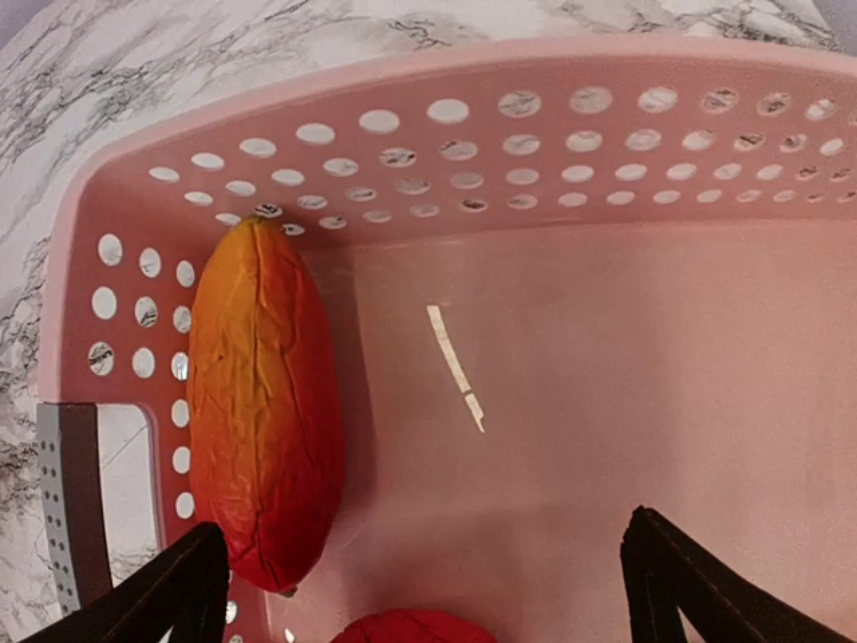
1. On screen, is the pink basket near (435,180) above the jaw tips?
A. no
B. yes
B. yes
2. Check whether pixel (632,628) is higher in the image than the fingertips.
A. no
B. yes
A. no
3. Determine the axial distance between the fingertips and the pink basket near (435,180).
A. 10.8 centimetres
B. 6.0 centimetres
B. 6.0 centimetres
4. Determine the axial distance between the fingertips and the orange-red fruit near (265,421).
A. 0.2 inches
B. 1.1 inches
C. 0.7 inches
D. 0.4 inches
B. 1.1 inches
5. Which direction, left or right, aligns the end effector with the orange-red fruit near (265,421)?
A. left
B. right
A. left
